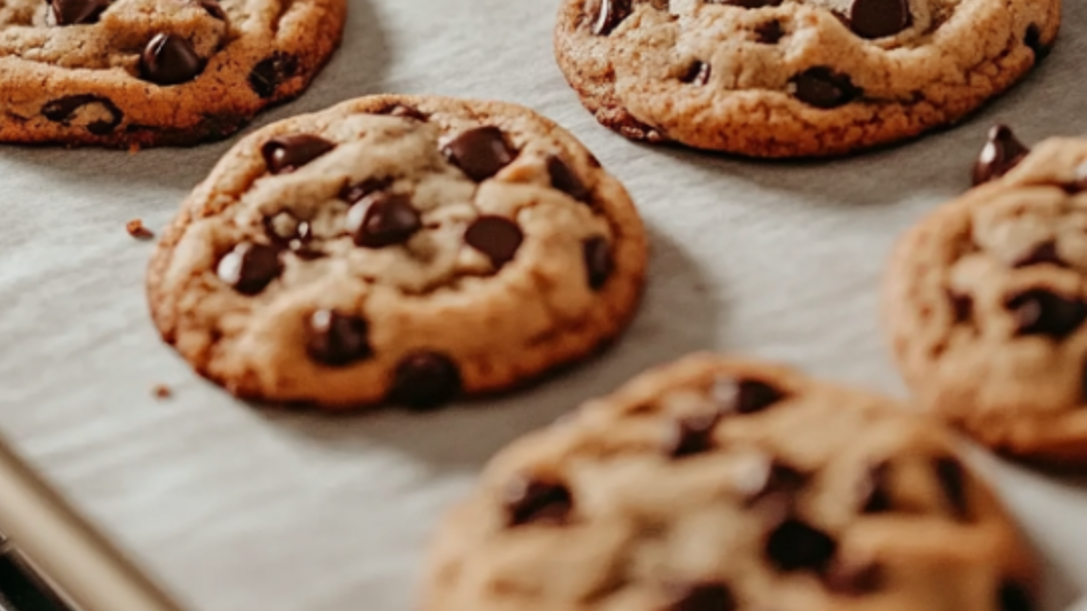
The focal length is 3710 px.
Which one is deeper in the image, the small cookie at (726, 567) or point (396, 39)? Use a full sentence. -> Between the small cookie at (726, 567) and point (396, 39), the one that lies farther from the camera is point (396, 39).
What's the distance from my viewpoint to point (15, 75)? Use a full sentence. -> The camera is separated from point (15, 75) by 62.3 cm.
